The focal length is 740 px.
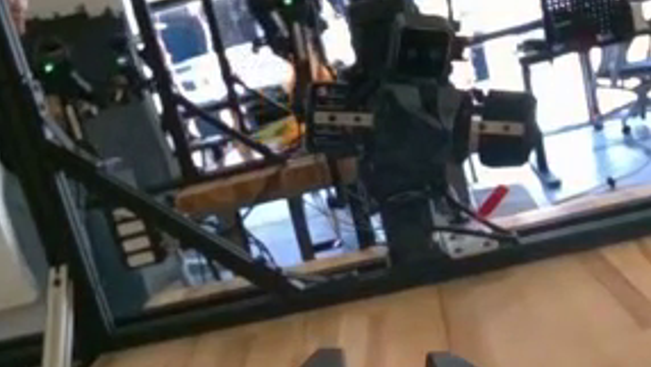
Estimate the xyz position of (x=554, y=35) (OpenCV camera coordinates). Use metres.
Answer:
(1.064, -0.680, 3.490)

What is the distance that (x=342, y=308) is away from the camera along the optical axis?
75.5cm

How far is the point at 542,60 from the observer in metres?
3.504

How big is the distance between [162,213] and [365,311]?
232mm

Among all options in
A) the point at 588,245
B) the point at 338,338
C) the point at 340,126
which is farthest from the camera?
the point at 588,245

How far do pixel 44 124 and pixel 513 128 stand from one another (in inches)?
18.15

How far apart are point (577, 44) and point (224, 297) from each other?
3.045 m

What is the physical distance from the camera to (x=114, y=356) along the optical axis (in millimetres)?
787

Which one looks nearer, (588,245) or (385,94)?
(385,94)

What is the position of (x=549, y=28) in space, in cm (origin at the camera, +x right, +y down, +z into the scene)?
(103.8, -70.8, 347.9)

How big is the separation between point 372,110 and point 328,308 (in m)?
0.247

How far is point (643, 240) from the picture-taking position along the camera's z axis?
2.399 ft

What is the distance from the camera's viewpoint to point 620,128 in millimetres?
3669

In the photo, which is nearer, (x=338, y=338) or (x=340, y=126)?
(x=340, y=126)

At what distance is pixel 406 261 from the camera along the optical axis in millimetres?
767

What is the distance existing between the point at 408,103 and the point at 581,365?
24.4cm

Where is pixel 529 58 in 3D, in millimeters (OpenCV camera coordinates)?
(955, -579, 3511)

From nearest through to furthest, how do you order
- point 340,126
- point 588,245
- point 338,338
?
point 340,126 < point 338,338 < point 588,245

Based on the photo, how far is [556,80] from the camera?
364.9cm

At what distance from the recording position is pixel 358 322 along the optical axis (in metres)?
0.707

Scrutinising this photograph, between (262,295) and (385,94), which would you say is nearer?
(385,94)

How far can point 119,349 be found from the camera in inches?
31.41

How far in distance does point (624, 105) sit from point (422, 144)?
129.67 inches
